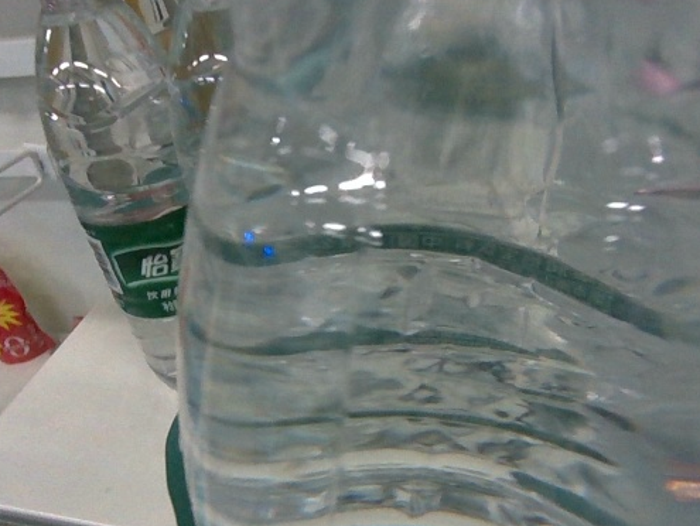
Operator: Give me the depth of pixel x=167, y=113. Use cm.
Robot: 23
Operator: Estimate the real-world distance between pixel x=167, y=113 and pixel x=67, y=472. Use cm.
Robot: 19
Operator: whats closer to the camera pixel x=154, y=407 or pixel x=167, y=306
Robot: pixel x=167, y=306
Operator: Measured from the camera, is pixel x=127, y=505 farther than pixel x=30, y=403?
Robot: no
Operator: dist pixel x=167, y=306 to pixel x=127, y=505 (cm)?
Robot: 10
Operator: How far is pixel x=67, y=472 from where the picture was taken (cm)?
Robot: 29
